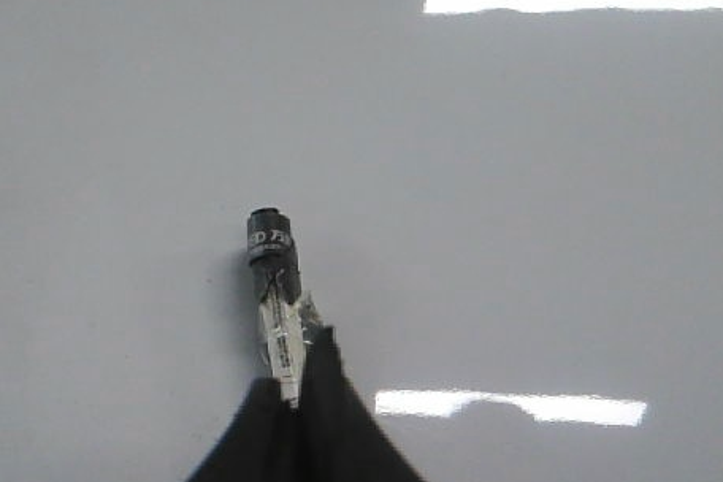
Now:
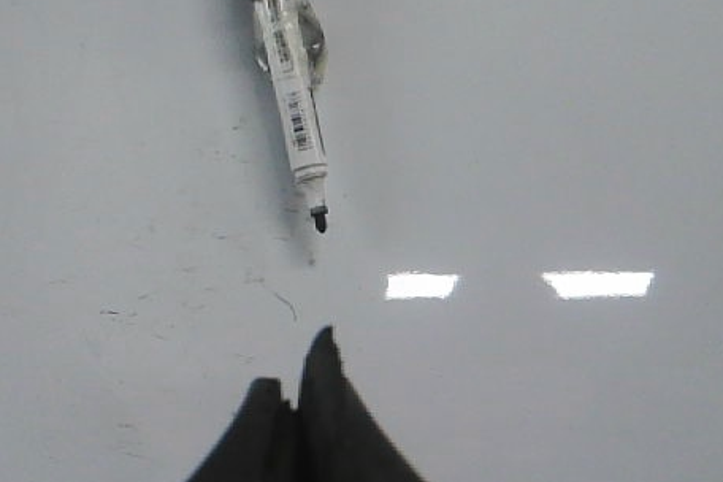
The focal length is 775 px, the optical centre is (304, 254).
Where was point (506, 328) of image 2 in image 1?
out of view
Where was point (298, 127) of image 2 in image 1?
hidden
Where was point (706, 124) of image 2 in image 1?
[686, 432]
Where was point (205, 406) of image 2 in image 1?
out of view
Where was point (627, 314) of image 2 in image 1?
out of view
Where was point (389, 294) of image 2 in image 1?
out of view
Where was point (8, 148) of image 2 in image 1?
[13, 424]
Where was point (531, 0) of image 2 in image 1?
[520, 302]
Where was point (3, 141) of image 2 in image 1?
[9, 417]
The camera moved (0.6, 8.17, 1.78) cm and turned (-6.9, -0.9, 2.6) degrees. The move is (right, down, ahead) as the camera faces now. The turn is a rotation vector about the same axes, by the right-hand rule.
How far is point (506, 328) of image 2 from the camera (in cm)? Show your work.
Match in image 1: out of view, so can't triangulate
Depth ≈ 31.5 cm
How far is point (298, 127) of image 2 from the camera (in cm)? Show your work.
Match in image 1: hidden, so can't triangulate
Depth ≈ 29.7 cm
